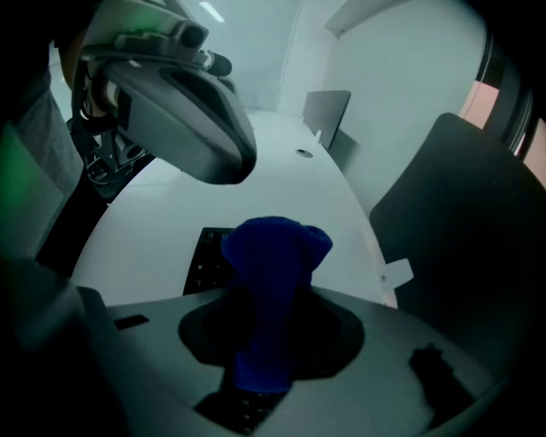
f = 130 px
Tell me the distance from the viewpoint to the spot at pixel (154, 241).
0.162 m
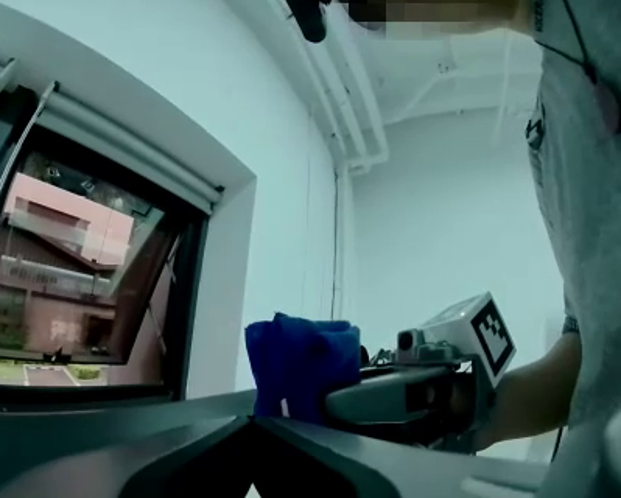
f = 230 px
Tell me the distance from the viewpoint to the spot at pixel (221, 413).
0.479 m
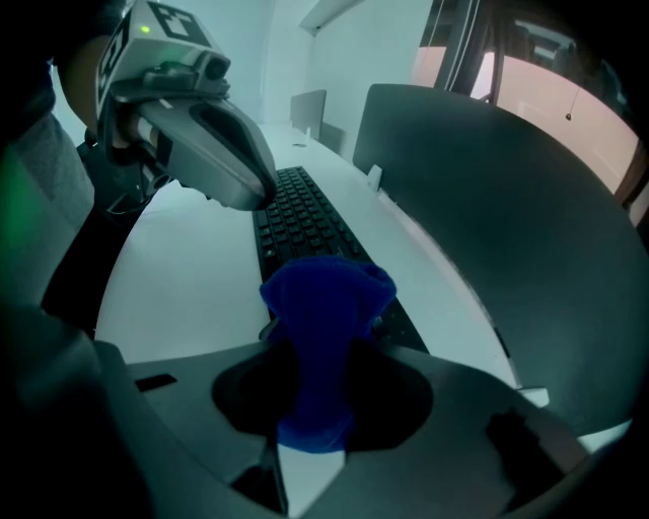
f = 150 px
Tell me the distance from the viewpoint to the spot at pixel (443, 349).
0.148 m
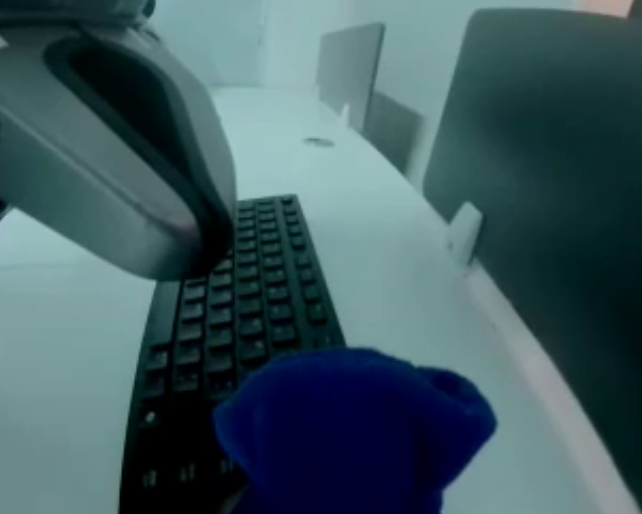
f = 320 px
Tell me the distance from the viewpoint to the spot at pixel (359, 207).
0.432 m
